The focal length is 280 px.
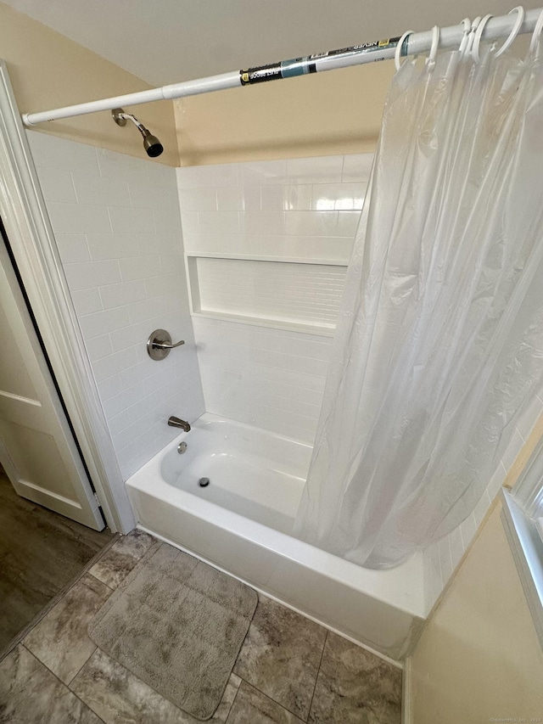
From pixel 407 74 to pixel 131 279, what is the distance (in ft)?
3.79

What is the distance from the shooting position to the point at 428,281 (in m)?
0.72

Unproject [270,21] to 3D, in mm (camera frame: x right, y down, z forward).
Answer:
(-4, -1043, 862)

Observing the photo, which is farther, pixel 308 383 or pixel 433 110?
pixel 308 383

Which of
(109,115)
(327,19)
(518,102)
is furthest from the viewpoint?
(109,115)

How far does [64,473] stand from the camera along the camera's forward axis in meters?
1.39

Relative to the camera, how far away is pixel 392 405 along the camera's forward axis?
2.84ft

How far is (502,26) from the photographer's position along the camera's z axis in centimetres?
49

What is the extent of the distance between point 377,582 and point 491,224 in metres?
1.13

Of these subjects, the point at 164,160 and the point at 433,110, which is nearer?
the point at 433,110

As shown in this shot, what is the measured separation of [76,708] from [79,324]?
4.34ft

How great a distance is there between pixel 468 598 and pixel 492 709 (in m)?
0.19

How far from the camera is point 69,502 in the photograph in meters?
1.48

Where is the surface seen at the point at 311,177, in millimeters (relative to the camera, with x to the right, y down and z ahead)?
(168, -768, 1173)

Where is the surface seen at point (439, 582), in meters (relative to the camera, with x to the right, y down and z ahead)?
(0.52, 0.69, 0.88)

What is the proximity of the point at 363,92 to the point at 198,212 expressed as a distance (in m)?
0.84

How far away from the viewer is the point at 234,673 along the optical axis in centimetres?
103

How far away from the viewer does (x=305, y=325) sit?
4.87ft

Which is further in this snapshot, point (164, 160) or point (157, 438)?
point (157, 438)

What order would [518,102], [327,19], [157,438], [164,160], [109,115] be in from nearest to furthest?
[518,102]
[327,19]
[109,115]
[164,160]
[157,438]

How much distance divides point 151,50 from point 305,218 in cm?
78

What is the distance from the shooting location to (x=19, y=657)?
1.07 m

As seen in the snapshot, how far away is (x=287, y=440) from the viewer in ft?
5.77
